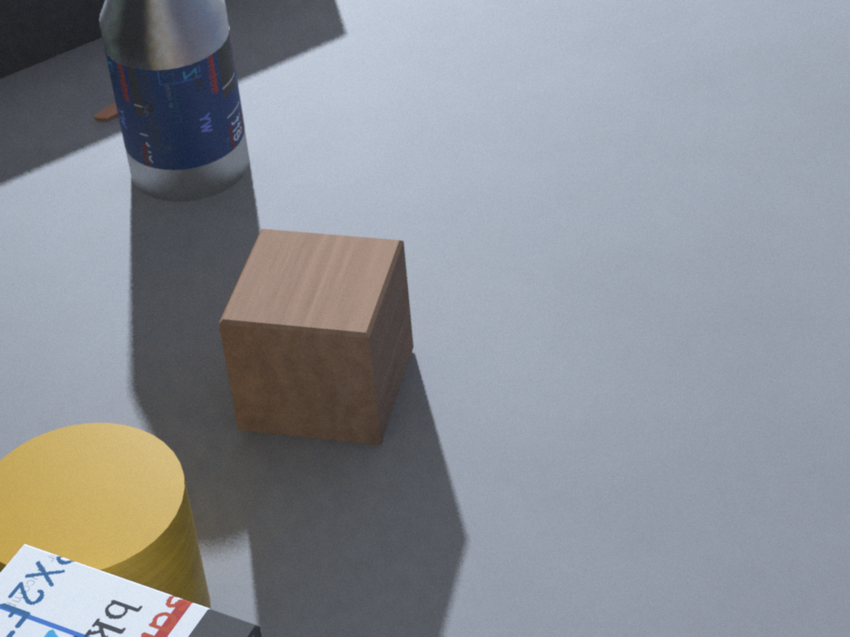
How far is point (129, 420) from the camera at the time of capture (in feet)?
2.049

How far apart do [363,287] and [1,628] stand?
173mm

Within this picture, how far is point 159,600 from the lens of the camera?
1.564 feet

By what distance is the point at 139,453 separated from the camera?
1.760 ft

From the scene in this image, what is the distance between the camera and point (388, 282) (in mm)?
596

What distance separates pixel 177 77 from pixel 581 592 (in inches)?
9.84

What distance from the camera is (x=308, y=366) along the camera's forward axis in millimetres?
590

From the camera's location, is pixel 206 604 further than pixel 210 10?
No

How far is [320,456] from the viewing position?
0.606 meters

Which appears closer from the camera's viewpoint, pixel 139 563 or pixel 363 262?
pixel 139 563

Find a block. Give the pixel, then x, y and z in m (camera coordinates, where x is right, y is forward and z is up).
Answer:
[319,335], at (-0.033, 0.580, -0.005)

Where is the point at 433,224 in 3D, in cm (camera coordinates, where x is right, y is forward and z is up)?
(0.3, 69.5, 3.5)

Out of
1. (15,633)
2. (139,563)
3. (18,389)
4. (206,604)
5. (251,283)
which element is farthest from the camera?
(18,389)

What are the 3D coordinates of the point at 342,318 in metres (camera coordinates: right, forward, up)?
(-0.026, 0.582, 0.000)

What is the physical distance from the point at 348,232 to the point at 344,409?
0.113 metres

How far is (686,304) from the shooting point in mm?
651

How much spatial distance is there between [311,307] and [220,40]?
14.4 centimetres

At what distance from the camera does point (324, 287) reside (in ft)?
1.951
